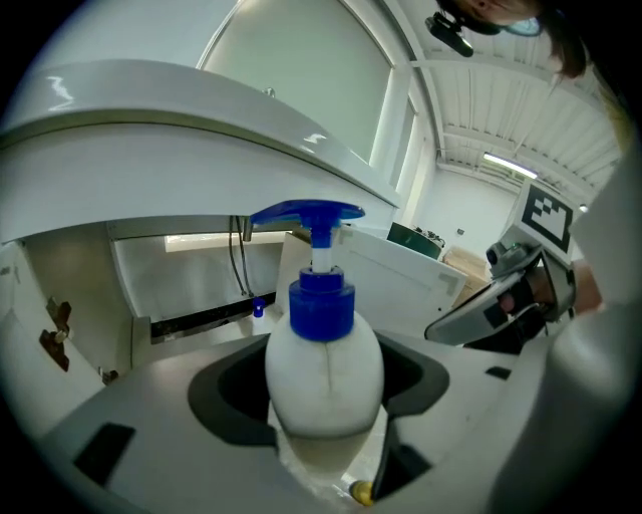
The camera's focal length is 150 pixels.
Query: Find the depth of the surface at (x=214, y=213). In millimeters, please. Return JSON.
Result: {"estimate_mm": 147}
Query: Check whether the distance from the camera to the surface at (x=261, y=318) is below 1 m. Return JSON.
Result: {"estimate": true}
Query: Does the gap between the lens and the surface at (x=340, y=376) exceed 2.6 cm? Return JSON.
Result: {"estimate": true}
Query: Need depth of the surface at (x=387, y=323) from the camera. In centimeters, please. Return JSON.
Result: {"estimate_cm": 31.0}
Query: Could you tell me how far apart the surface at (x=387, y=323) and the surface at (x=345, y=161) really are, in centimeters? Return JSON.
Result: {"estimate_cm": 34.1}
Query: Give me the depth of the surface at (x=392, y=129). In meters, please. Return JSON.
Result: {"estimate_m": 1.268}
